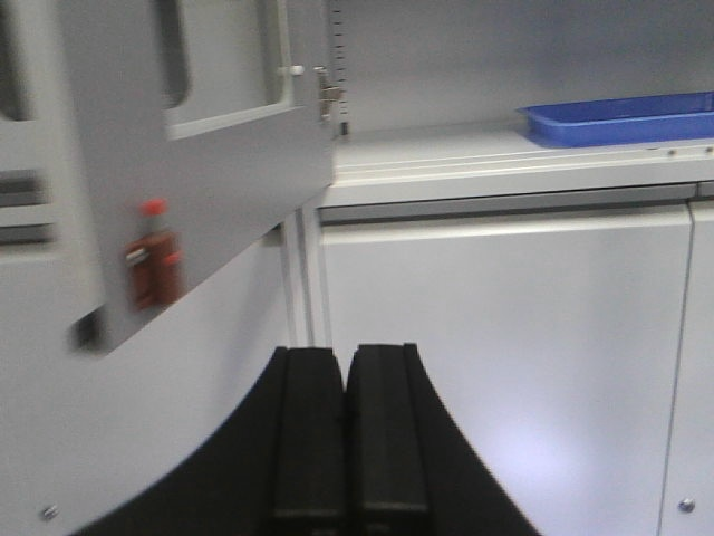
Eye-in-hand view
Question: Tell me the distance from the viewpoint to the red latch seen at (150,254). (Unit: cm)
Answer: 28.5

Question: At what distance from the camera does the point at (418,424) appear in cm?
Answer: 8.9

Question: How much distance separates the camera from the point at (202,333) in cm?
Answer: 71.9

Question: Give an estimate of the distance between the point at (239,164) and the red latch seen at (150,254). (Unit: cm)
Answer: 13.7

